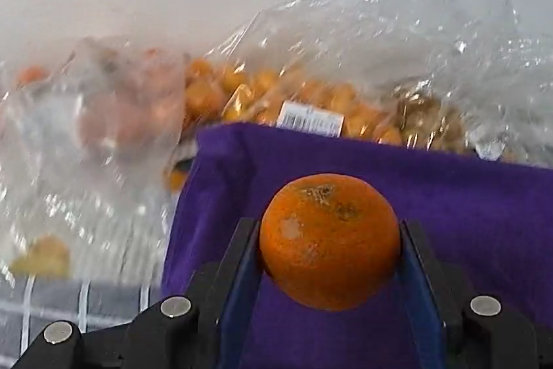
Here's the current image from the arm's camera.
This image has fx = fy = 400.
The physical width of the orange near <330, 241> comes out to 38 mm.
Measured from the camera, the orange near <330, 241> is 101 mm away.
